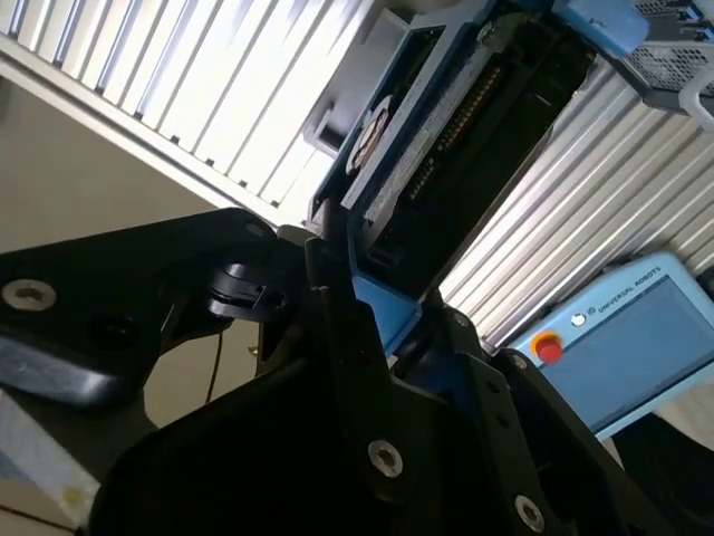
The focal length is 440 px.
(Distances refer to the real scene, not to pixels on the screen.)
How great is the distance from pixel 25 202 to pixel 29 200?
1.9 cm

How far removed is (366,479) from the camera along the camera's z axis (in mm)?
60

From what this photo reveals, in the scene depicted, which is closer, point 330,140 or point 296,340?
point 296,340

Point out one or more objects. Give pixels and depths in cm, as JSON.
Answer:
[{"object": "disk", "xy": [446, 144], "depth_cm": 12.0}, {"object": "blue teach pendant", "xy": [625, 346], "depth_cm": 53.7}]

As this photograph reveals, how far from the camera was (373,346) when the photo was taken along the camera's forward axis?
0.087 meters

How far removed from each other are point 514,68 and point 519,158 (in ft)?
0.074

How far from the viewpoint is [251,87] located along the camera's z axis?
0.421 m

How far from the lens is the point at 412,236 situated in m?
0.128

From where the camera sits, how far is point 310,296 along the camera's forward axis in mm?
98

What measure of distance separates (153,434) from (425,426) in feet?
0.155

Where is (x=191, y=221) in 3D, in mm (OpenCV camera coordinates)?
(-37, -10, 99)

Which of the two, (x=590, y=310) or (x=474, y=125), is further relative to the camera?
(x=590, y=310)

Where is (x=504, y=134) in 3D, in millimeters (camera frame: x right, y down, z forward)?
(40, -35, 117)

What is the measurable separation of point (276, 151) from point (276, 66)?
8.0 cm

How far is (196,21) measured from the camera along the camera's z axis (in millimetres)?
394

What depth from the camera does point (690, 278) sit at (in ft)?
1.652

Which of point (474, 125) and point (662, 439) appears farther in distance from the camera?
point (662, 439)

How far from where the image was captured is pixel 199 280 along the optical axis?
3.76 inches
